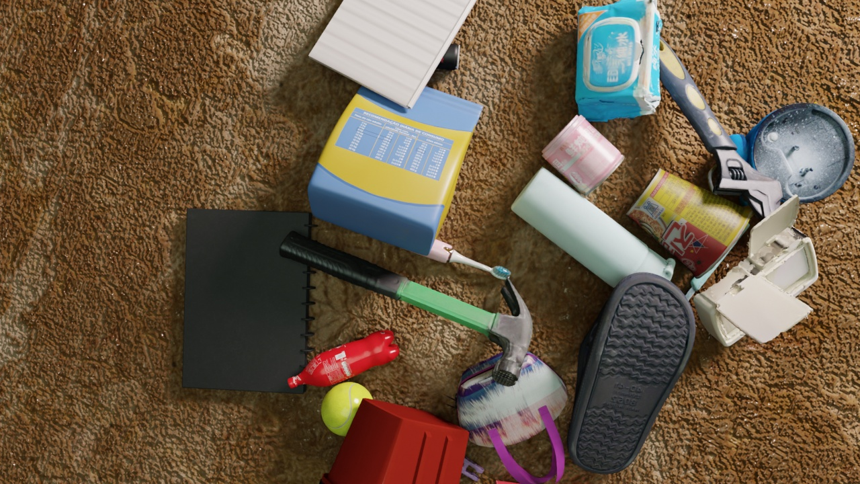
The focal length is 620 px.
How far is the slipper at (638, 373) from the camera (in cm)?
74.7
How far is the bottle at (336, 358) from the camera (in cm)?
76.9
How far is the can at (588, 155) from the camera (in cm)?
74.4
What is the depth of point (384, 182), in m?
0.695
